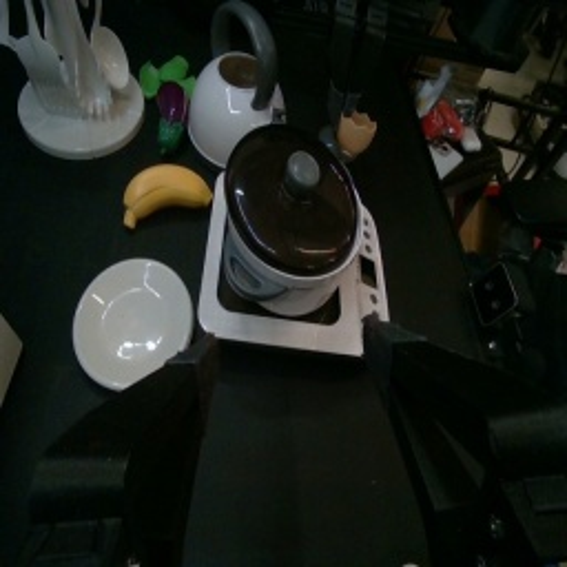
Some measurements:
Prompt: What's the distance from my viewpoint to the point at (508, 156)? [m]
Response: approximately 1.352 meters

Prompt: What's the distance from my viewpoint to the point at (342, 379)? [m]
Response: approximately 0.319 meters

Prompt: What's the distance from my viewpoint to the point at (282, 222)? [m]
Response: approximately 0.254 meters

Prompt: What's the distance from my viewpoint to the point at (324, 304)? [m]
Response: approximately 0.312 meters

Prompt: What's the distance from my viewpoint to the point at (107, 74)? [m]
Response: approximately 0.377 meters

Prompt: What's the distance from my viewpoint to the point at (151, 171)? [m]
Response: approximately 0.348 meters

